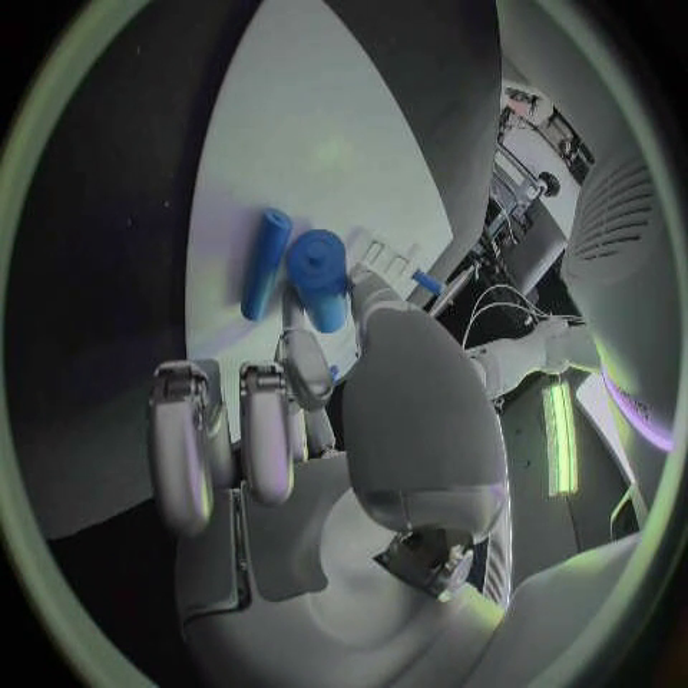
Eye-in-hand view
What's the depth of pixel (255,263) in this frame? Measure in centimetres. -> 8.3 centimetres
What's the depth of pixel (346,238) in this frame? Measure in centimetres. -> 13.2 centimetres
What's the depth of pixel (303,161) in this frame? Measure in centimetres. -> 7.3 centimetres
What's the depth of pixel (181,288) in this frame? Measure in centimetres. -> 7.6 centimetres
What's the depth of pixel (495,356) in this frame? Measure in centimetres. -> 36.7 centimetres
What's the depth of pixel (205,328) in this frame? Measure in centimetres. -> 9.9 centimetres
If I'm looking through this camera, how far away is pixel (374,156)? Measure in centimetres. -> 9.5 centimetres
